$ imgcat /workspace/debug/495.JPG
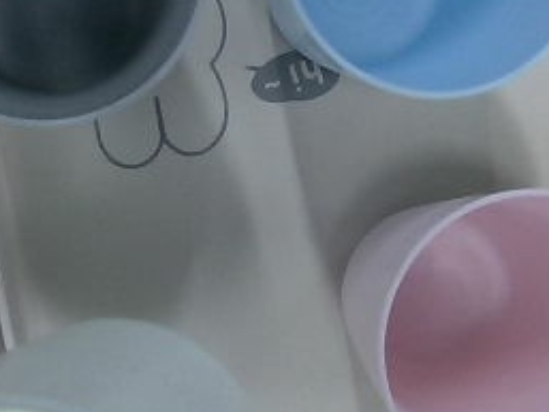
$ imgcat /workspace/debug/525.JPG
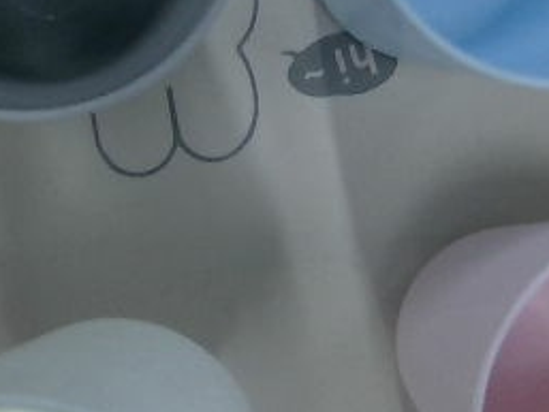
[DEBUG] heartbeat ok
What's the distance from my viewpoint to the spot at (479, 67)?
About 0.169 m
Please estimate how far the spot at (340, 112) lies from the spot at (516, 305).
About 0.092 m
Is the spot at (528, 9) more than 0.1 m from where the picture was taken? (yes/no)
Yes
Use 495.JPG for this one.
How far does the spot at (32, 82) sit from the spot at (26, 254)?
About 0.053 m
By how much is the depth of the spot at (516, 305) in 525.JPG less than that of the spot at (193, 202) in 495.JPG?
0.134 m
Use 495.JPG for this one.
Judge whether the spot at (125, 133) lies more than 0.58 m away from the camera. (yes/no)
No
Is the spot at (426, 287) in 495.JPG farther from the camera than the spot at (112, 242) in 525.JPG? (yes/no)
Yes
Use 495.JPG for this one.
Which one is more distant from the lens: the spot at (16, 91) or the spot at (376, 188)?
The spot at (376, 188)
